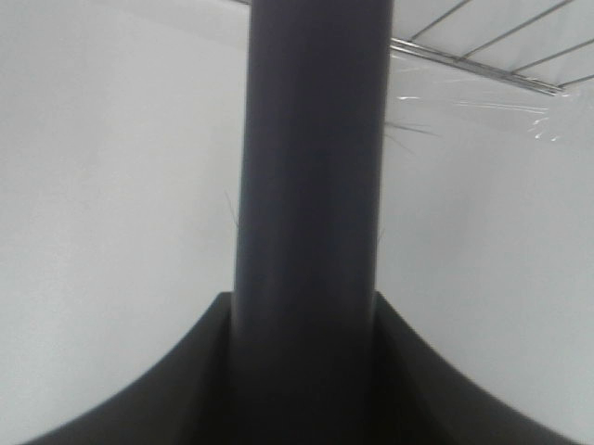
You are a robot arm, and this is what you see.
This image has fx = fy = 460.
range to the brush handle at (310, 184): 84 mm
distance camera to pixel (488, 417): 67 mm
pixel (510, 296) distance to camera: 325 mm
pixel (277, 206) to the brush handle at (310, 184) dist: 7 mm
